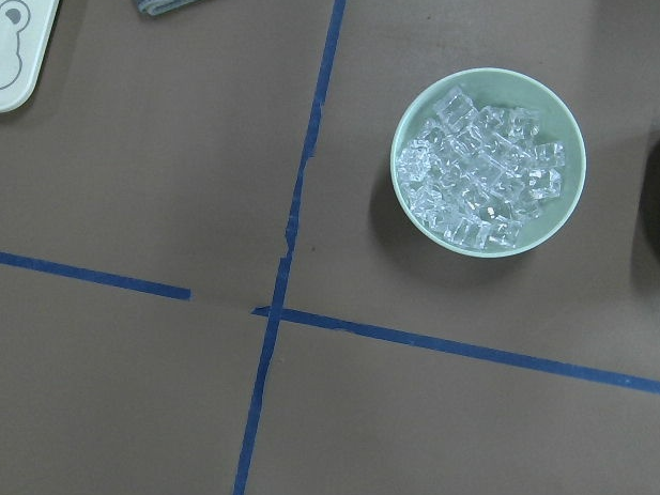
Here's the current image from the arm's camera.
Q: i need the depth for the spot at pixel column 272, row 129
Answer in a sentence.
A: Its depth is about 16.3 in.
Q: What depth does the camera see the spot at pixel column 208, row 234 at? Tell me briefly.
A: 16.2 in.
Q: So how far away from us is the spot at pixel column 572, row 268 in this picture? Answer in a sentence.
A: It's about 15.6 in away.
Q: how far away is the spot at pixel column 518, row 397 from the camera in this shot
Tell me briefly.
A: 15.5 in from the camera.
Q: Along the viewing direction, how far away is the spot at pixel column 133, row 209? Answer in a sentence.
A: That's 16.4 in.
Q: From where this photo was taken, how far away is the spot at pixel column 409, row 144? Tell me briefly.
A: Looks like 14.6 in.
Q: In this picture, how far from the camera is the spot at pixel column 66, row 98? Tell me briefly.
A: 16.7 in or so.
